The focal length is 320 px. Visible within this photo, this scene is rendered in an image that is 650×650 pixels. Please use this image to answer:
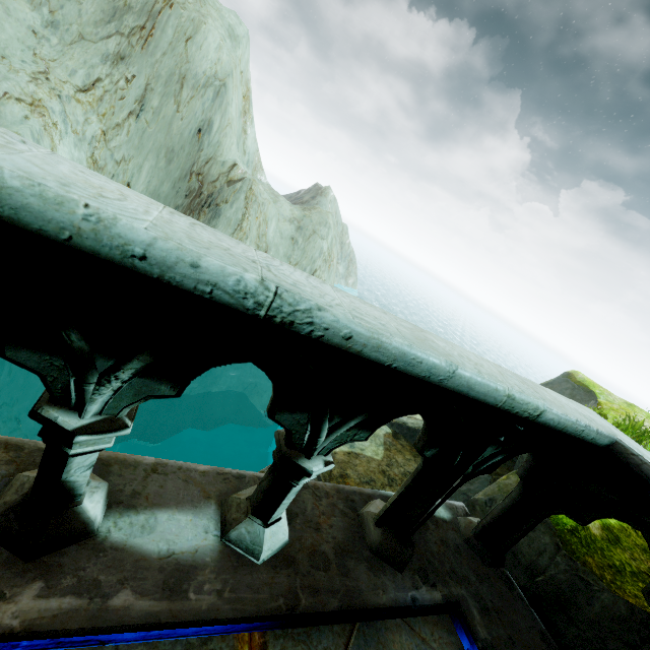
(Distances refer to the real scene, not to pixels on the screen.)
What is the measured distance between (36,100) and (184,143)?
635cm

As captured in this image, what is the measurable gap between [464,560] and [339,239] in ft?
124

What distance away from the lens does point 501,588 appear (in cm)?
223

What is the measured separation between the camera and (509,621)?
2.03 metres

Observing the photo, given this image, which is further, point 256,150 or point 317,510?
point 256,150

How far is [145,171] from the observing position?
18328 millimetres

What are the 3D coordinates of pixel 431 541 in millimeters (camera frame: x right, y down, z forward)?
(737, 1506, 2258)

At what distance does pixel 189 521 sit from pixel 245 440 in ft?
48.7

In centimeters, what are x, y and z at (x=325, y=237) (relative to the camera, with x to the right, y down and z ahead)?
(4, -666, 2466)

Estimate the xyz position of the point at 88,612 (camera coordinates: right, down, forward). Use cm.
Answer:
(-81, 99, 112)

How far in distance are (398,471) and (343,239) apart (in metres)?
35.5

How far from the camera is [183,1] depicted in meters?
17.2

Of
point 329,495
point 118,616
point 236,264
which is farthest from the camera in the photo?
point 329,495

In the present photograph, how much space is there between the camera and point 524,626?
2.06m

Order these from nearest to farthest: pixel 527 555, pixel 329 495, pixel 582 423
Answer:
pixel 582 423
pixel 329 495
pixel 527 555

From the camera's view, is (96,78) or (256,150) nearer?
(96,78)

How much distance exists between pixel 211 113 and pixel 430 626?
2280 cm

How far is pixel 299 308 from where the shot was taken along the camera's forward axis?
3.10 feet

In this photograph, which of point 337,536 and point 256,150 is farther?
point 256,150

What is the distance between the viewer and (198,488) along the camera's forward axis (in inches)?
67.3

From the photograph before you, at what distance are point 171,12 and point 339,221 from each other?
23.3 metres

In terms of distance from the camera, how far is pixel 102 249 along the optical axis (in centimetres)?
74

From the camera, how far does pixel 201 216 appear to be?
19109 millimetres
